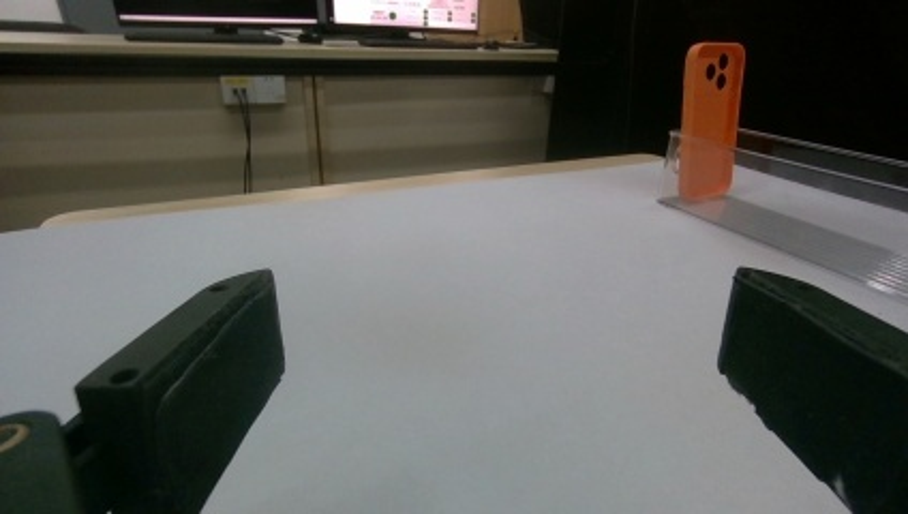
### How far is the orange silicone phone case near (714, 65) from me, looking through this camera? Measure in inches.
18.1 inches

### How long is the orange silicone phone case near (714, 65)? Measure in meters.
0.153 meters

